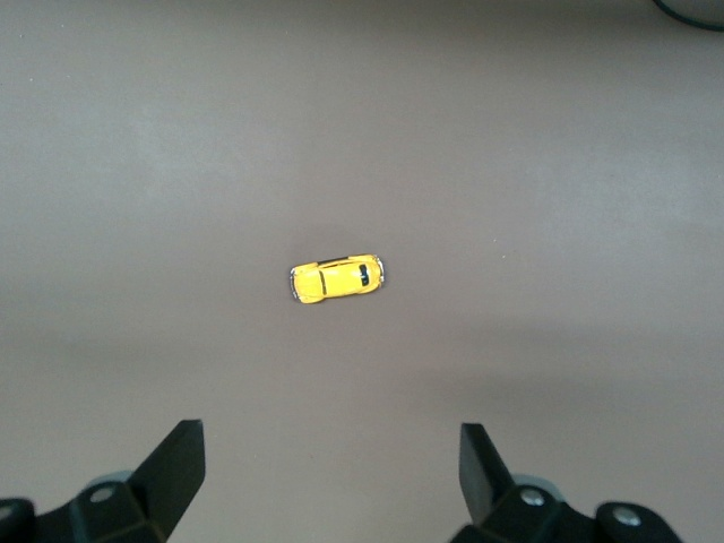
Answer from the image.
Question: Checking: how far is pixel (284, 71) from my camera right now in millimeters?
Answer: 514 mm

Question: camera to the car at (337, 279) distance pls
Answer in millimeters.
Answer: 512 mm

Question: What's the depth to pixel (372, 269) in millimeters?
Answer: 522 mm

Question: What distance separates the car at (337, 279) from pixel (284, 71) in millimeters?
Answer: 254 mm

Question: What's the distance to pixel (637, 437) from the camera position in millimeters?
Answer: 565 mm

